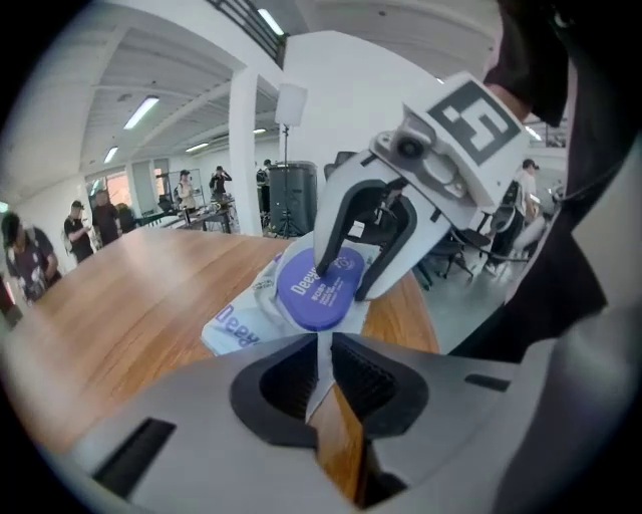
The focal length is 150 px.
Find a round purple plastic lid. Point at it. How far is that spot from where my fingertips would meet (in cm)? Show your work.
Where the fingertips would meet: pixel (333, 326), depth ≈ 11.0 cm
Round purple plastic lid: pixel (317, 302), depth ≈ 12.2 cm
Forward = object depth - fingertip depth = 12.2 - 11.0 = 1.2 cm
Right of the fingertips ≈ -1.3 cm
Down from the fingertips ≈ -1.6 cm
Distance = sqrt(forward^2 + right^2 + down^2) = sqrt(1.2^2 + (-1.3)^2 + (-1.6)^2) = 2.4 cm
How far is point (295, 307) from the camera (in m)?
0.11
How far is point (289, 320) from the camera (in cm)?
10.3
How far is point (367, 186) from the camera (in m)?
0.11
